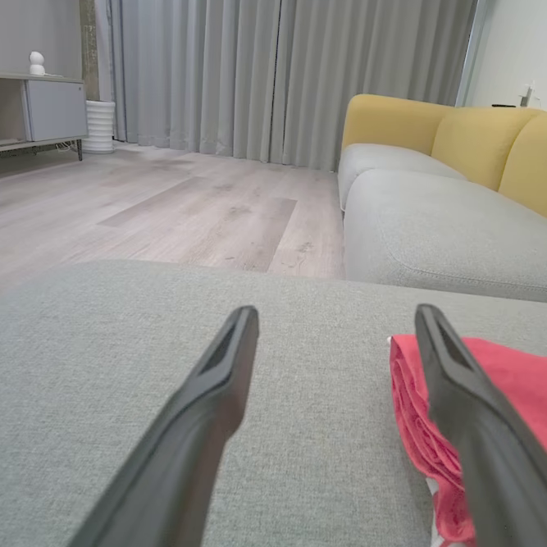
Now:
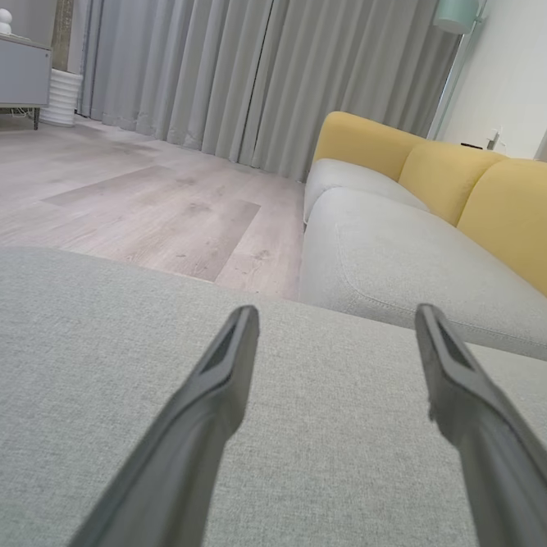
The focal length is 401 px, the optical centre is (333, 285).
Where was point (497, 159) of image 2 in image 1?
[532, 115]
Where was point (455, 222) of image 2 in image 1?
[496, 186]
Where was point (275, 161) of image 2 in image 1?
[305, 154]
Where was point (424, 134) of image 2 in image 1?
[452, 102]
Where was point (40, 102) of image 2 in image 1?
[81, 134]
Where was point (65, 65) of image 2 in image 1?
[97, 94]
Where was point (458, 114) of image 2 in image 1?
[484, 76]
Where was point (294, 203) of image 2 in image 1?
[329, 193]
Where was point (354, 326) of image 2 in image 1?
[407, 295]
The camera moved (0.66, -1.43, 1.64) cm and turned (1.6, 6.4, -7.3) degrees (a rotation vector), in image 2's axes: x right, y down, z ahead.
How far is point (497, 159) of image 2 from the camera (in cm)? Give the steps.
In image 1: (532, 115)
Lens distortion: small
Without the rotation = (532, 115) rotated by (-1.6, -6.4, 7.3) degrees = (495, 158)
Parallax in x = 495 − 497 = -2 px, too small to triangulate
Estimated depth ≈ 164.3 cm
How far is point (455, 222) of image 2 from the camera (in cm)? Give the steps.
In image 1: (496, 186)
Lens distortion: small
Without the rotation = (496, 186) rotated by (-1.6, -6.4, 7.3) degrees = (455, 219)
Parallax in y = 219 − 222 = -3 px, too small to triangulate
Estimated depth ≈ 175.4 cm
